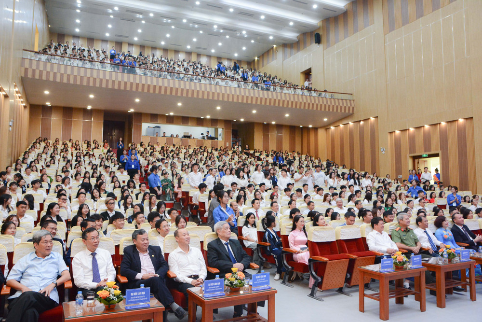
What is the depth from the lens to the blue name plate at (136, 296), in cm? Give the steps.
Opposite edges: (125, 297), (150, 295)
Physical size across the line of sight ≈ 18.1 cm
Size in the image = √((150 − 125)² + (297 − 295)²) = 25 px
Focal length ≈ 350 px
Depth = focal length × physical size ÷ size in the image = 350 × 18.1 ÷ 25 = 253.4 cm
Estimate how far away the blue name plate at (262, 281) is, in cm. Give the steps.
Opposite edges: (252, 281), (269, 281)
Physical size across the line of sight ≈ 15.0 cm
Size in the image = 269 − 252 = 17 px
Depth = focal length × physical size ÷ size in the image = 350 × 15.0 ÷ 17 = 308.8 cm
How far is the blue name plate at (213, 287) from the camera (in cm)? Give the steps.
Opposite edges: (203, 287), (224, 287)
Physical size across the line of sight ≈ 17.0 cm
Size in the image = 224 − 203 = 21 px
Depth = focal length × physical size ÷ size in the image = 350 × 17.0 ÷ 21 = 283.3 cm
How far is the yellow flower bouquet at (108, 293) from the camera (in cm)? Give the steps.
Opposite edges: (100, 303), (118, 286)
Physical size across the line of sight ≈ 17.2 cm
Size in the image = √((118 − 100)² + (303 − 286)²) = 25 px
Depth = focal length × physical size ÷ size in the image = 350 × 17.2 ÷ 25 = 240.8 cm
